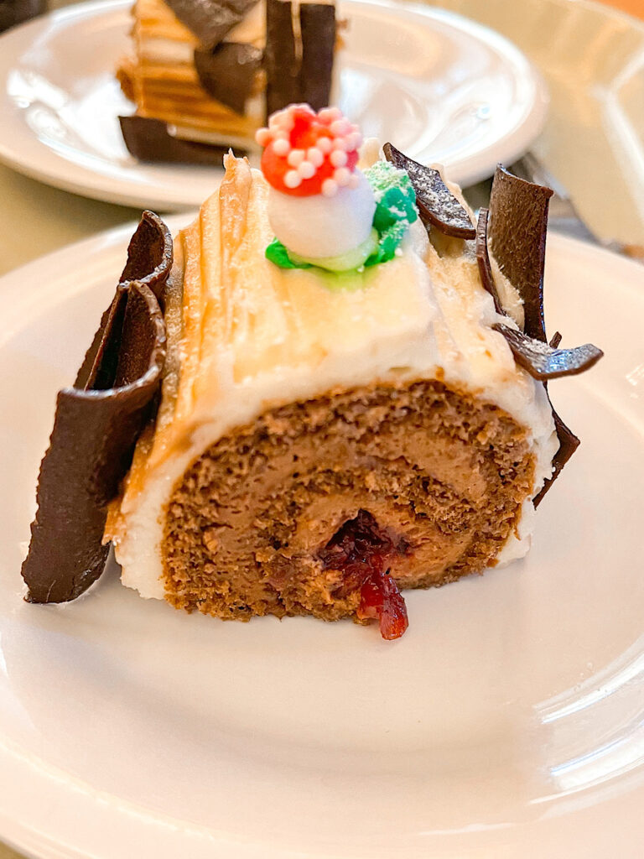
[INFO] longest side of the green icing leaf near (383,220): 1.0 inches
[INFO] the meringue mushroom topper near (329,194) width (real): 0.9 inches
